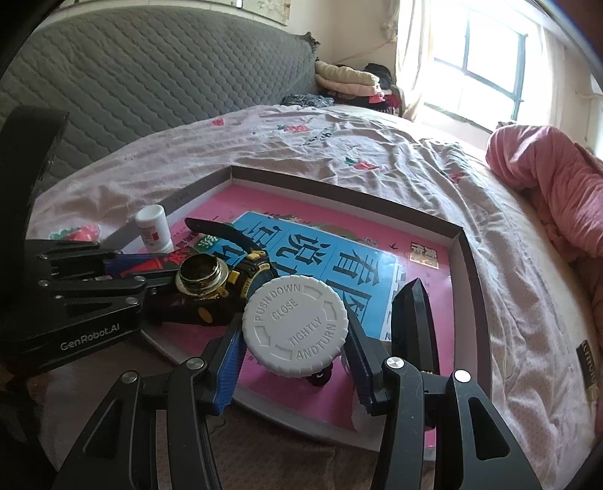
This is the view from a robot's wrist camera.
Operator: Which is closer to the camera if you compare the spot at (205, 110) and the spot at (478, 248)? Answer in a sentence.
Robot: Between the spot at (205, 110) and the spot at (478, 248), the one closer to the camera is the spot at (478, 248).
Operator: When you look at this photo, can you tell me which of the two, the spot at (360, 446) or the spot at (286, 388), is positioned farther away from the camera that took it? Answer in a sentence.
Robot: Ranking the spot at (360, 446) and the spot at (286, 388) by depth, the farther comes out as the spot at (286, 388).
Operator: How far do you reckon the spot at (478, 248) is from the spot at (360, 446)? Answer in a sentence.
Robot: Going straight from the spot at (478, 248) to the spot at (360, 446) covers 30.3 cm.
Operator: What's the z-distance of the spot at (158, 189) from the camera? Tell me briefly.
Robot: The depth of the spot at (158, 189) is 27.7 cm.
Operator: Estimate the distance from the camera to the spot at (283, 381). Answer in a sentence.
Robot: Relative to the camera, the spot at (283, 381) sits at a depth of 11.8 cm.
